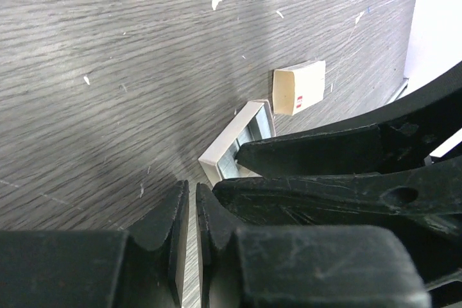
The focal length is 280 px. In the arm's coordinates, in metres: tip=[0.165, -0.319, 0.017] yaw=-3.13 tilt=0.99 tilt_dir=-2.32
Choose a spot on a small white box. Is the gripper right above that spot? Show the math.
Small white box: at (251, 128)
Where the gripper would land: (191, 189)
Gap right in the picture ≈ 0.044 m
Gap up in the picture ≈ 0.029 m
Picture right, in the arm's axes = (cos(yaw), sin(yaw)) = (cos(-3.13), sin(-3.13)) = (-1.000, -0.012)
Picture up, in the arm's axes = (-sin(yaw), cos(yaw)) = (0.012, -1.000)
Move = gap right × picture right + gap up × picture up = 0.044 × (-1.000, -0.012) + 0.029 × (0.012, -1.000) = (-0.044, -0.030) m
Target = tip + move = (0.165, -0.319) + (-0.044, -0.030) = (0.121, -0.349) m
Distance to move = √((-0.044)² + (-0.030)²) = 0.053 m
Lined up (within 0.02 m)? 0.053 ≥ 0.02, so no
